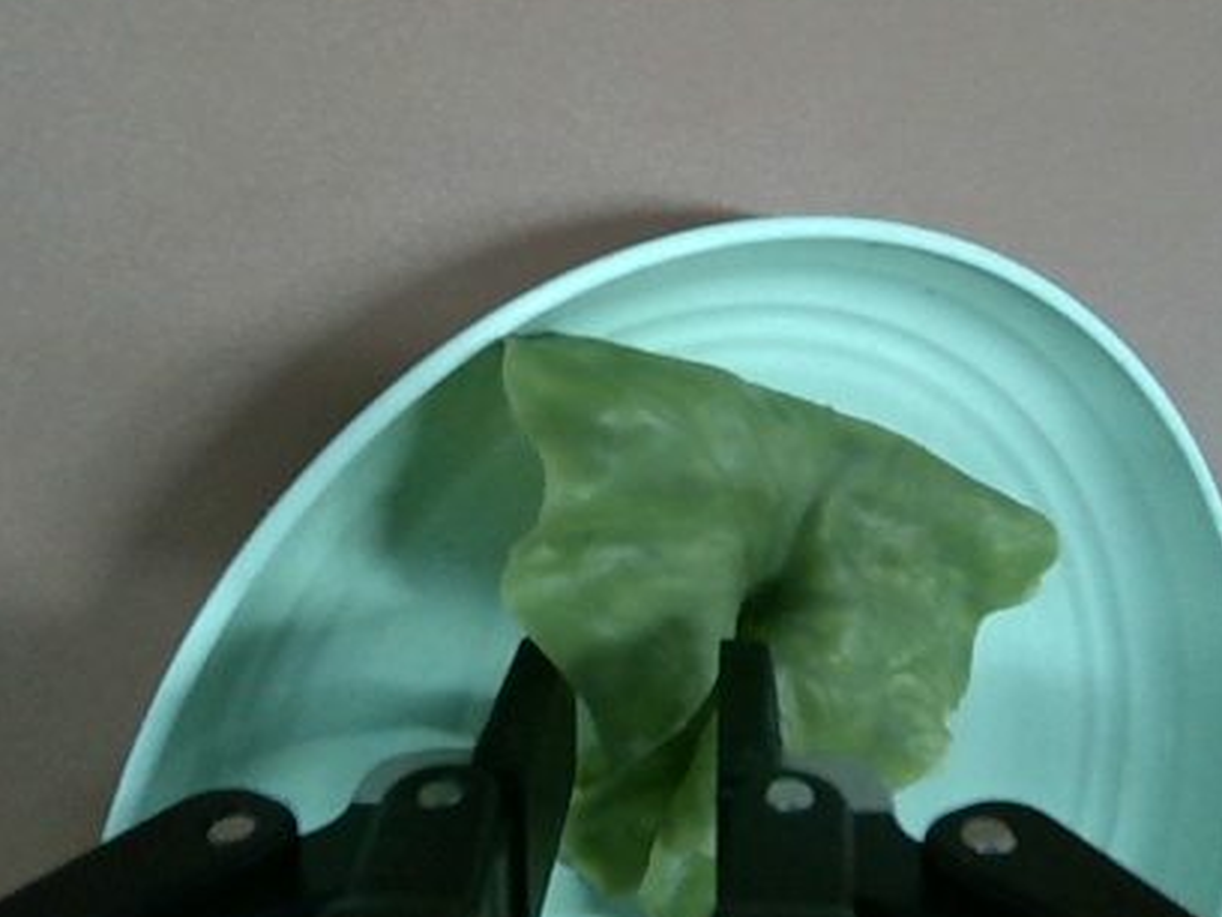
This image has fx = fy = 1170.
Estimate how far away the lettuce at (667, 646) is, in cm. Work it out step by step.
Physical span ~ 6.5 cm
Endpoints: (567, 822), (809, 401)
Span in pixels = sqrt((809 - 567)**2 + (822 - 401)**2) = 486 px
Depth = focal length * physical span / span in pixels = 1170 * 6.5 / 486 = 15.6 cm
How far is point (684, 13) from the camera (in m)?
0.19
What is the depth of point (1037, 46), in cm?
22.2
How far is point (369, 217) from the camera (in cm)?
16.7
